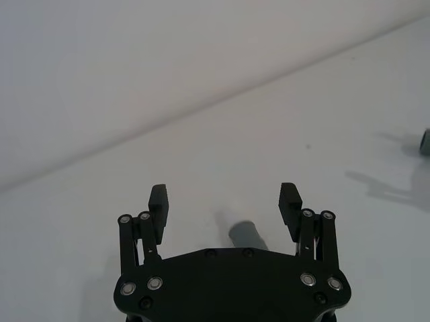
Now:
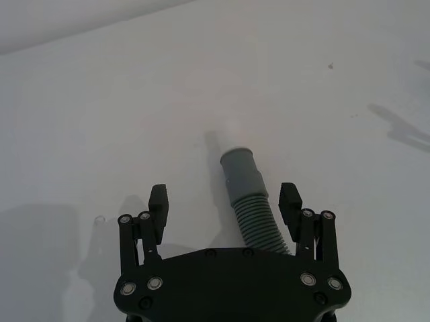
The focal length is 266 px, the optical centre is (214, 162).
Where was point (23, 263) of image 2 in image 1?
out of view
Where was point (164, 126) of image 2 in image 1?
[177, 211]
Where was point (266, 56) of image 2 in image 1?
[252, 146]
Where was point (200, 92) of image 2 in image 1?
[203, 180]
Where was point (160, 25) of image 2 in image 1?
[167, 135]
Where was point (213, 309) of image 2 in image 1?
on the gripper
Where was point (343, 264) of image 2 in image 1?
[347, 311]
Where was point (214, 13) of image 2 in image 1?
[207, 120]
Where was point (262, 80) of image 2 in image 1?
[251, 165]
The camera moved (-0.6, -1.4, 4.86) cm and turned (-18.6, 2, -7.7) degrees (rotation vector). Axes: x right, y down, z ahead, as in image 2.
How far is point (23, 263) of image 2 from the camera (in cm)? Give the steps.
Same point in image 1: out of view, so can't triangulate
Depth by eye ≈ 16.4 cm
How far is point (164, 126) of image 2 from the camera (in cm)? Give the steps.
Same point in image 1: (177, 211)
Lens distortion: small
Corrected for the turn = (177, 211) rotated by (18.6, -2, 7.7) degrees = (167, 118)
Disparity in y = 118 − 126 = -8 px, too small to triangulate
Depth by eye ≈ 21.4 cm
